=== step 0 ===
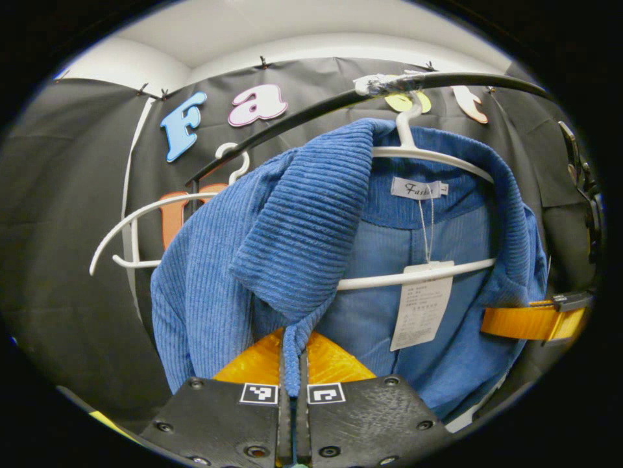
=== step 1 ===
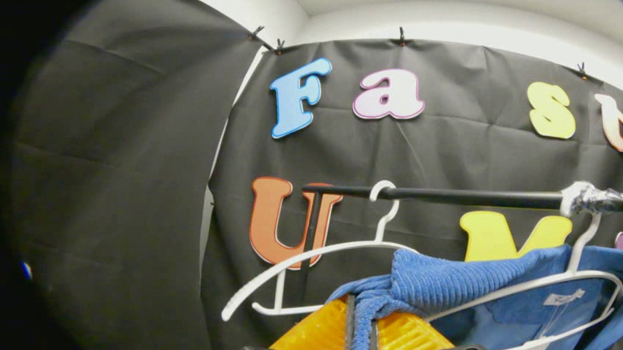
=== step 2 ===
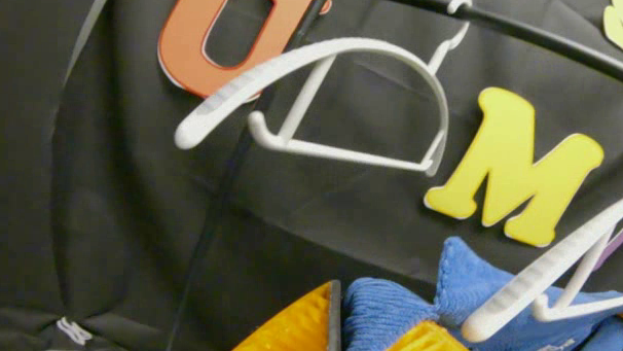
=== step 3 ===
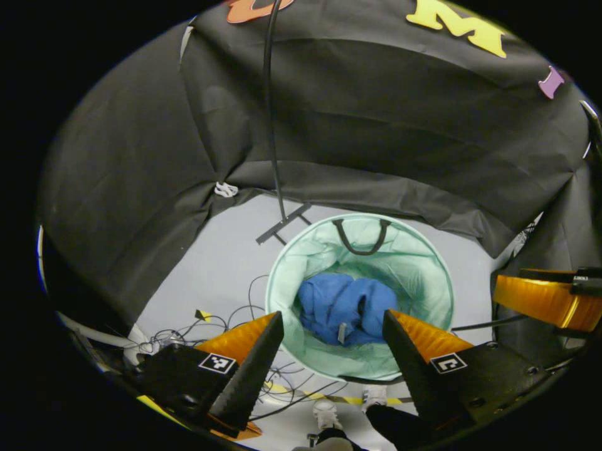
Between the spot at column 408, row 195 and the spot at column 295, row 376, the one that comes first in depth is the spot at column 295, row 376.
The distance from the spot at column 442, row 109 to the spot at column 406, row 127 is 15.0 centimeters.
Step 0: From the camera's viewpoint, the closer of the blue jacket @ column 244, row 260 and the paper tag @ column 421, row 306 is the blue jacket.
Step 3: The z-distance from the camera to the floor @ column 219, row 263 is 87.9 centimeters.
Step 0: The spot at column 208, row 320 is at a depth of 9.4 centimeters.
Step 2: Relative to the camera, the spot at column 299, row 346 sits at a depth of 9.2 centimeters.
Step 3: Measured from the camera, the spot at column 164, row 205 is 82.5 centimeters away.
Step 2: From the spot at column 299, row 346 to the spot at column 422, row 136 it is 50.2 centimeters.
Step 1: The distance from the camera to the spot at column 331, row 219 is 61.8 centimeters.
